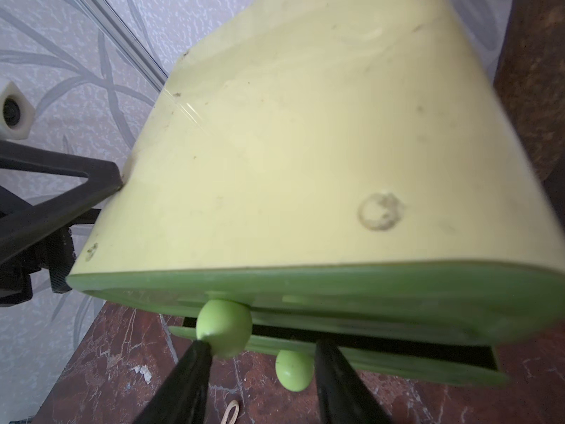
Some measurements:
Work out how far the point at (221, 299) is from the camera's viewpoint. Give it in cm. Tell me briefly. Maybe 9.6 cm.
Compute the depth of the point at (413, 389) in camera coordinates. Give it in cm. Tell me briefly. 21.3 cm.
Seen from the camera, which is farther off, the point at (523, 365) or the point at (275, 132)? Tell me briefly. It would be the point at (523, 365).
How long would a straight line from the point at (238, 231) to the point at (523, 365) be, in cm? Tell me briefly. Straight line: 25.0 cm.
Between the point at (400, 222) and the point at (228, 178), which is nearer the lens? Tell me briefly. Looks like the point at (400, 222).
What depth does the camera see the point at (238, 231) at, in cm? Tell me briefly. Depth: 7.5 cm.
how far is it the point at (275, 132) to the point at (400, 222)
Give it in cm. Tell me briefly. I get 5.4 cm.
